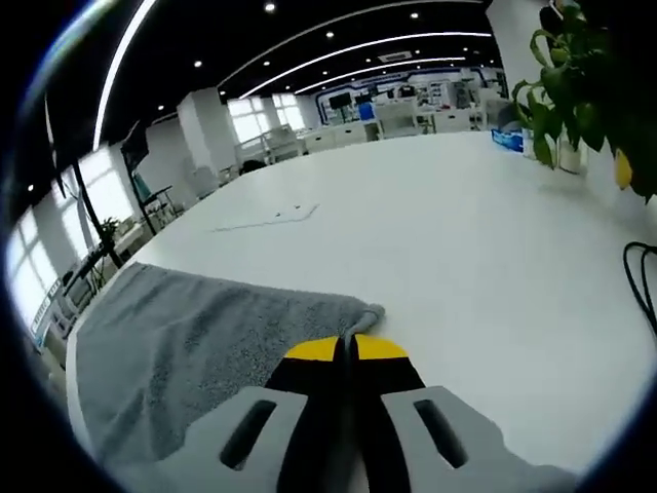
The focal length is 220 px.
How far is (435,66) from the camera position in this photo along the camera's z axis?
174.03 inches

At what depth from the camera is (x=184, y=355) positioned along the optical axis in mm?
140

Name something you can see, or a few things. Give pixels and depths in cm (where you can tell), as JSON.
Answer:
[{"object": "towel", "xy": [185, 349], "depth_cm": 14.6}, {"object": "potted plant", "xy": [585, 82]}]

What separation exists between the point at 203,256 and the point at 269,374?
0.27 meters

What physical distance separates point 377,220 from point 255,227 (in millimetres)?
205

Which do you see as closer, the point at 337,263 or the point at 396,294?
the point at 396,294

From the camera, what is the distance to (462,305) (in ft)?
0.41

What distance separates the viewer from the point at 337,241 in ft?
0.78

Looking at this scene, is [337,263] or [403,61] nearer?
[337,263]

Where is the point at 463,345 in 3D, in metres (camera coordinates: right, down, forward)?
(0.073, 0.062, 0.102)

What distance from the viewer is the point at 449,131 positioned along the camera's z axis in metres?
1.92

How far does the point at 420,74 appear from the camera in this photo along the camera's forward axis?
15.686ft

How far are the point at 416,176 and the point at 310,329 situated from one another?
0.998ft

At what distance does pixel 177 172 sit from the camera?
3684 mm

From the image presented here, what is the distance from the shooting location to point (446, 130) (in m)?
1.93

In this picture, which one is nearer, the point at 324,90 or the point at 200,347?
the point at 200,347

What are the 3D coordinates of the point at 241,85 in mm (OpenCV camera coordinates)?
(-2452, -3885, 4059)

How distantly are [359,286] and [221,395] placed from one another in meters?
0.14
